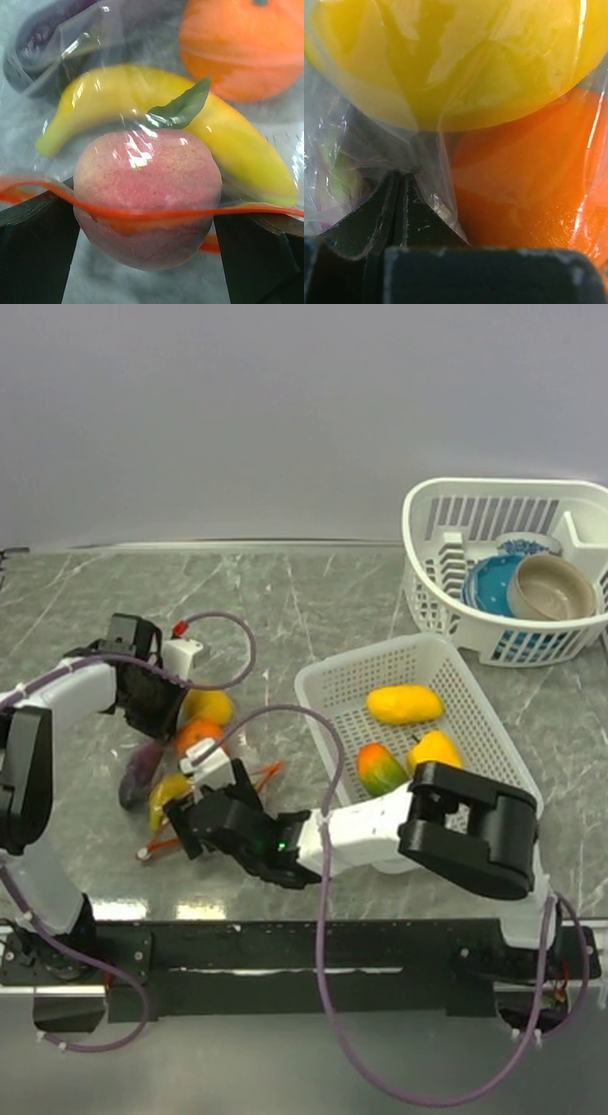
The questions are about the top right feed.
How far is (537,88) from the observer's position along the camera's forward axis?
0.389ft

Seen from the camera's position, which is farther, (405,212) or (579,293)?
(405,212)

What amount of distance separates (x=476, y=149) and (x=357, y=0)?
0.213ft

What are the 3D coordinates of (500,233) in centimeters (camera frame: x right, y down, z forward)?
(1.5, 2.8, 12.6)

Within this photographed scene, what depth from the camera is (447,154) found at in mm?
135

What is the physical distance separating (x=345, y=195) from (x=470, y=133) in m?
0.06

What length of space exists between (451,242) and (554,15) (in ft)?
0.25

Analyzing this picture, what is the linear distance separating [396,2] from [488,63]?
0.04 m

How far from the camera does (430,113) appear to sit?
0.12 metres

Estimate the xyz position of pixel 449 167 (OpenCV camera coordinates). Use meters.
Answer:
(-0.003, 0.006, 0.135)

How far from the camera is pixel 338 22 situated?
4.27 inches

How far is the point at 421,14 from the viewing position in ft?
0.34

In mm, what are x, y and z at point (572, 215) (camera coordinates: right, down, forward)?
(38, 21, 121)

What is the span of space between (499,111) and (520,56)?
0.02 metres

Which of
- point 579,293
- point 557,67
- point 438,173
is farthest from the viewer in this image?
point 438,173

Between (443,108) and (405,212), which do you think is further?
(443,108)

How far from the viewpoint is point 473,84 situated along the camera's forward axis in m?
0.12

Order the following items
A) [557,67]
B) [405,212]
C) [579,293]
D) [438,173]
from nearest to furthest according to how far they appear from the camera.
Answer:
[579,293] → [405,212] → [557,67] → [438,173]

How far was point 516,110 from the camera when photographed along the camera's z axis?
122mm

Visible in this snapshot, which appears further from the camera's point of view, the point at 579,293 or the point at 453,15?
the point at 453,15

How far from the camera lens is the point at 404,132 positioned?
0.440 ft

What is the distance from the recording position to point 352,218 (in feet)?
0.30
